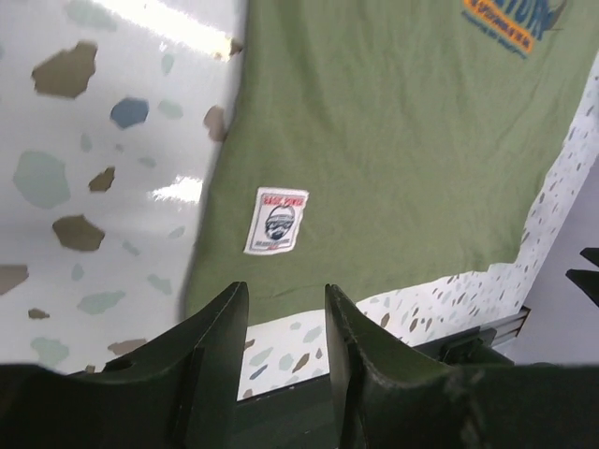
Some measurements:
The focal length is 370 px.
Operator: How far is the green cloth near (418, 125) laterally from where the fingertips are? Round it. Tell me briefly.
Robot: Maybe 10 cm right.
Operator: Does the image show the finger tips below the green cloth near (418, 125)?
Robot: Yes.
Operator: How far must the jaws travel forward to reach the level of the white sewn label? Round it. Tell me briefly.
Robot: Approximately 8 cm.
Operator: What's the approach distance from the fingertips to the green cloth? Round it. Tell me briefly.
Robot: About 17 cm.
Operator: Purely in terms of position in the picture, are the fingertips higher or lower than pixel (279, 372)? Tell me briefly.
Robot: The fingertips are higher in the picture.
